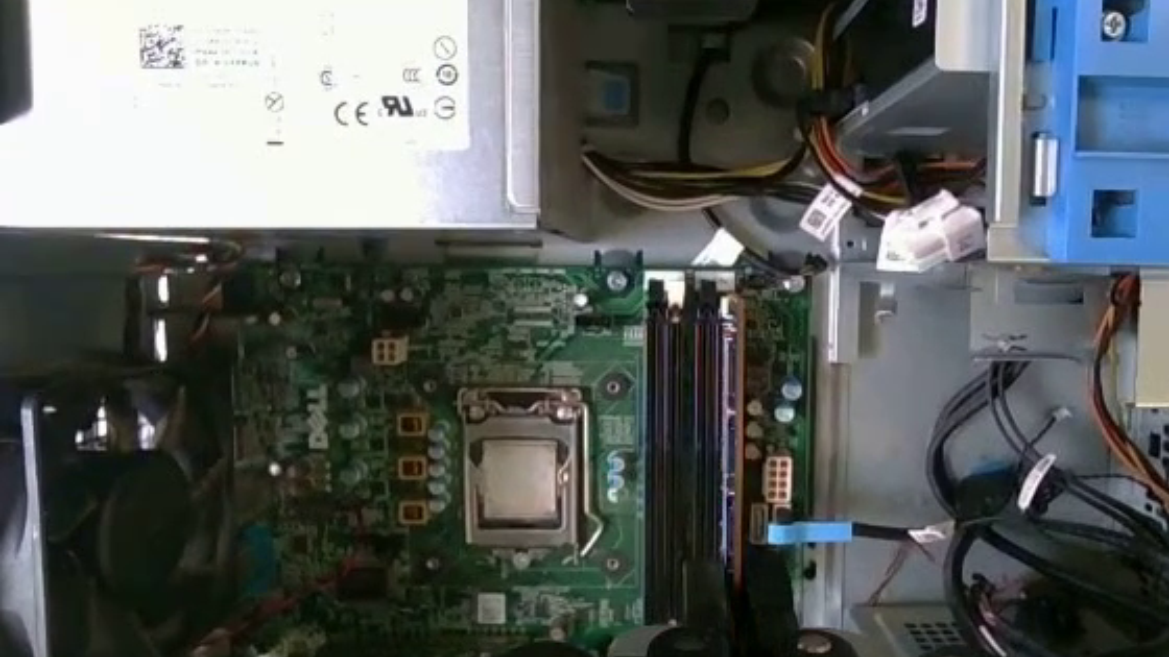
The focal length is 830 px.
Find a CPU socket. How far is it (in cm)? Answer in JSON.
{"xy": [527, 434], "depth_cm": 33.6}
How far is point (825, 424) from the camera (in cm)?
35.4
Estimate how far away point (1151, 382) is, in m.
0.196
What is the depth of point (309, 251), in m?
0.338
